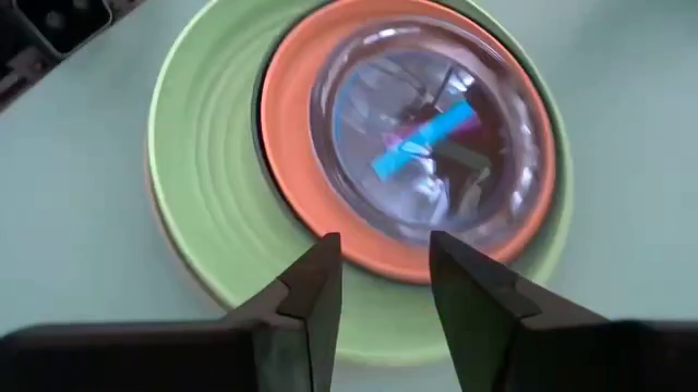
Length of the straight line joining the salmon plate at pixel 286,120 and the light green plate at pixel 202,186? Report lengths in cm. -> 5.8 cm
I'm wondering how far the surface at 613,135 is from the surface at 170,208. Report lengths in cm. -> 32.3 cm
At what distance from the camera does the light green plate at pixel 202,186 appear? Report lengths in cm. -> 18.9 cm
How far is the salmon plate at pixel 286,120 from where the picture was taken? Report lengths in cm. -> 20.0 cm
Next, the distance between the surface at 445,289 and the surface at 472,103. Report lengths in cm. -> 17.2 cm
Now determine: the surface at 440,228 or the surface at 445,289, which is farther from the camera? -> The surface at 440,228
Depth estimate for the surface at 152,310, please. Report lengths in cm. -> 18.9 cm
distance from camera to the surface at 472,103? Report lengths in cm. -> 23.0 cm
